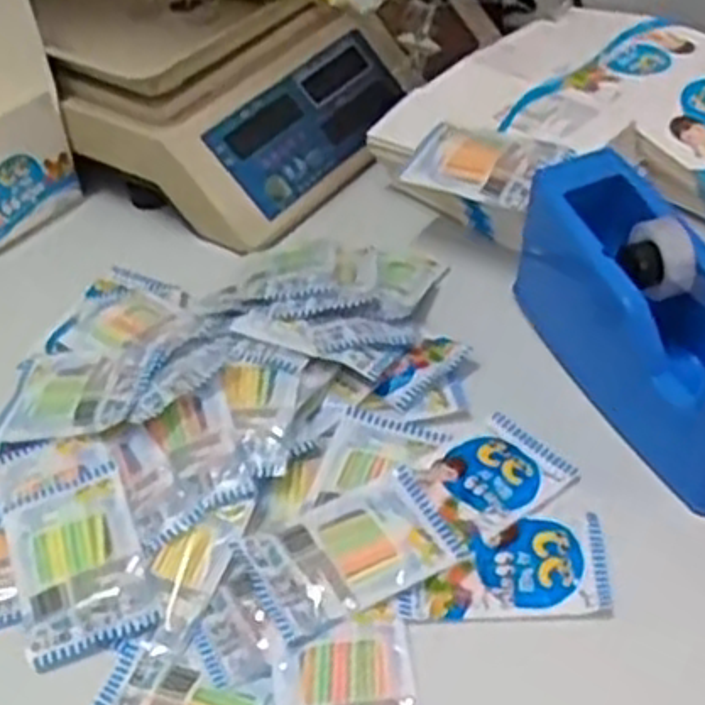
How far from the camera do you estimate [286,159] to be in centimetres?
77.0

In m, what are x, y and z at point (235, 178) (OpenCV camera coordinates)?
(-0.079, -0.119, 0.742)

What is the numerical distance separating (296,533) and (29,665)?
0.464 feet

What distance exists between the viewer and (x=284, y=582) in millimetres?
513

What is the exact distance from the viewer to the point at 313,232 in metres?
0.75

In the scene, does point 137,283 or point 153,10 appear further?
point 153,10

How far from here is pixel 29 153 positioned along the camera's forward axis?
0.78 m

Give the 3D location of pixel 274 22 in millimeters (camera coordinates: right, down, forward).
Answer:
(-54, -233, 773)

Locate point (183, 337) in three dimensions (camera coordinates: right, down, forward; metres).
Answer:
(-0.099, -0.008, 0.633)

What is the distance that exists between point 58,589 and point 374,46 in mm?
494

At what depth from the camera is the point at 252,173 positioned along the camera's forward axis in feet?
2.46

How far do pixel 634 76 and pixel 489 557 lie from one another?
39.6 centimetres

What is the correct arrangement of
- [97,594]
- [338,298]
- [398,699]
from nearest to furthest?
[398,699] → [97,594] → [338,298]

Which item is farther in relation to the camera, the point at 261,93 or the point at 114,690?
the point at 261,93

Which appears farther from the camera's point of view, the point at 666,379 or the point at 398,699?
the point at 666,379

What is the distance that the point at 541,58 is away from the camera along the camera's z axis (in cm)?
80.4

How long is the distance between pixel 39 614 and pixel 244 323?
0.665ft

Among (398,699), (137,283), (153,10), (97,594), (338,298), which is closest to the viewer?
(398,699)

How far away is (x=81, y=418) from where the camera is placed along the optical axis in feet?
1.96

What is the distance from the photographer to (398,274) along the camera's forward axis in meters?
0.68

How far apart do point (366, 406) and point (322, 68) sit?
0.32 meters

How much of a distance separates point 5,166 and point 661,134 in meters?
0.45

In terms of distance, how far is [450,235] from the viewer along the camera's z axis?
2.414ft
